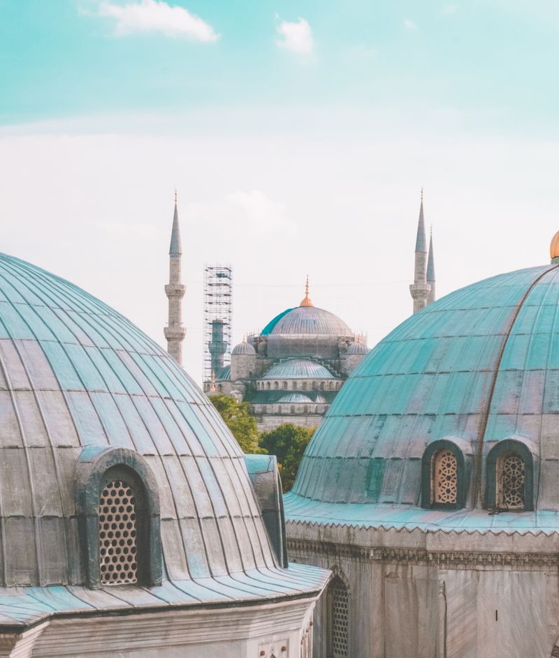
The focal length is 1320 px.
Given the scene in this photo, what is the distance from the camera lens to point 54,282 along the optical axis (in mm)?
18247

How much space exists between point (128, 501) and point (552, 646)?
29.4ft

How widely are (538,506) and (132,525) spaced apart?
9.00 metres

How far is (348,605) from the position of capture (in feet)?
74.6

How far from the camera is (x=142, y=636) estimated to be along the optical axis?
1448 centimetres

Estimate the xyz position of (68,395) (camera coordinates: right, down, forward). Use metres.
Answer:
(-2.48, 0.78, 15.57)

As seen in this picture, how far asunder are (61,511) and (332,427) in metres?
11.7

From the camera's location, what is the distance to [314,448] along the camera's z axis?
26.2 m

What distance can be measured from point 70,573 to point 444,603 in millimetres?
8874

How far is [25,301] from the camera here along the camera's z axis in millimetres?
16721

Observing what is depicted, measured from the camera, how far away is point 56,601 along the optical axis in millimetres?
13945

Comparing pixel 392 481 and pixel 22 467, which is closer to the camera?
pixel 22 467

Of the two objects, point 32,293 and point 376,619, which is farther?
point 376,619

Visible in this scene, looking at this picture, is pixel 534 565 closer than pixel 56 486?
No

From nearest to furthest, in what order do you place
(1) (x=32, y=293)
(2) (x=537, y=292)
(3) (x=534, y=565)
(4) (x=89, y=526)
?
1. (4) (x=89, y=526)
2. (1) (x=32, y=293)
3. (3) (x=534, y=565)
4. (2) (x=537, y=292)

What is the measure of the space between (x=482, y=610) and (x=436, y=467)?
8.61 ft

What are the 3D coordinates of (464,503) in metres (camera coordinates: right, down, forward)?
(3.12, 2.95, 22.29)

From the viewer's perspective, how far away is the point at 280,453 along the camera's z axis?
73107 millimetres

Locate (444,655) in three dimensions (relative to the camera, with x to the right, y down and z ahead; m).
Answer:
(2.67, 5.30, 21.43)

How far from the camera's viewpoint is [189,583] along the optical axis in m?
15.3

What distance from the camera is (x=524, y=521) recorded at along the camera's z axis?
21531 millimetres

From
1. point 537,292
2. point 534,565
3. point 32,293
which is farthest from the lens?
point 537,292

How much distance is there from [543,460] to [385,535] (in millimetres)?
2928
